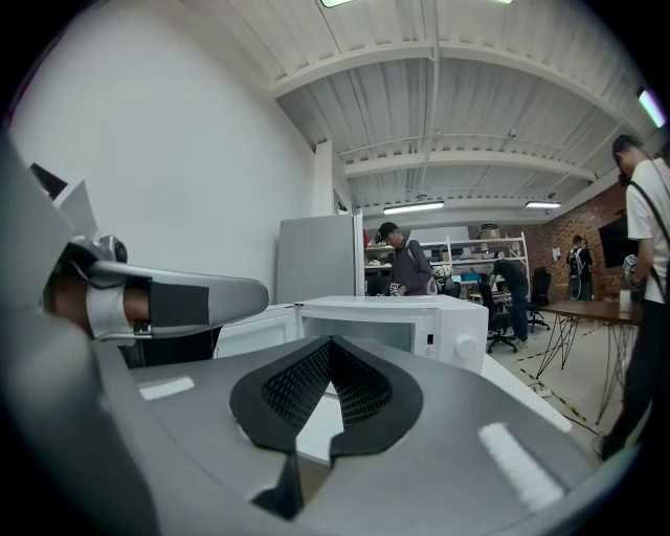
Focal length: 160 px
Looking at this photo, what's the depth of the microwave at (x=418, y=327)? 28.7 cm
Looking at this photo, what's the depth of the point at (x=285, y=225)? 99.0 cm
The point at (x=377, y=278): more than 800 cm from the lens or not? no
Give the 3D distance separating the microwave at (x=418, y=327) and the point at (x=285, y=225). 93.8 cm
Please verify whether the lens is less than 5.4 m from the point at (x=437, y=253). yes
